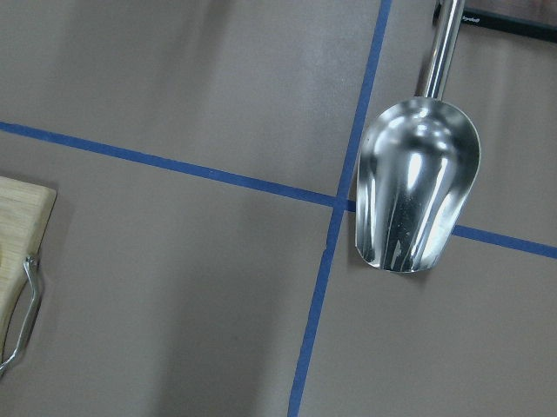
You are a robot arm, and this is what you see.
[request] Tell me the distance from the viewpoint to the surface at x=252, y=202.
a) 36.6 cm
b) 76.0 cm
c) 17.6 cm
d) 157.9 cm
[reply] a
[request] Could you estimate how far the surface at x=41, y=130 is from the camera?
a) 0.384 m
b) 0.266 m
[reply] a
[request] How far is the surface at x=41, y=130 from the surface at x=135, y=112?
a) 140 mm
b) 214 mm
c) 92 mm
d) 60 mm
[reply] c
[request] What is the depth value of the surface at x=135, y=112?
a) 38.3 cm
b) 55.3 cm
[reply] a
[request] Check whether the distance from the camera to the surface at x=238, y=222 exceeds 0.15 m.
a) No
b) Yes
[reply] b
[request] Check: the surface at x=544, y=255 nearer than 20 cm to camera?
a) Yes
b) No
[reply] b
